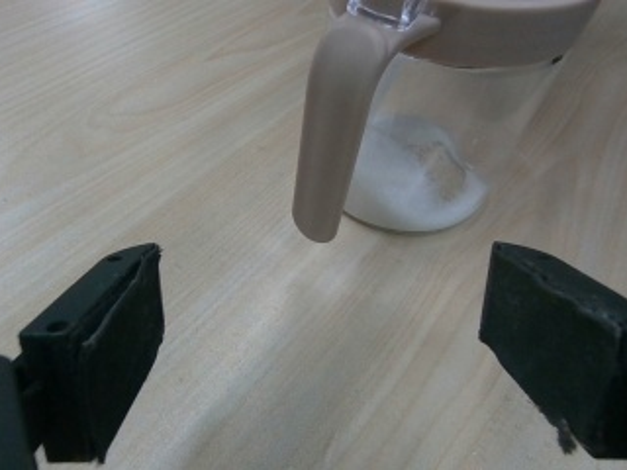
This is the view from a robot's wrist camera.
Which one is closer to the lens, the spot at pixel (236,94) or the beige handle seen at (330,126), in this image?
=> The beige handle seen at (330,126)
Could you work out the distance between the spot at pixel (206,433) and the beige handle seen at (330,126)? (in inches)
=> Approx. 3.8 inches
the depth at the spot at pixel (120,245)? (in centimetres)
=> Approx. 16.5 centimetres
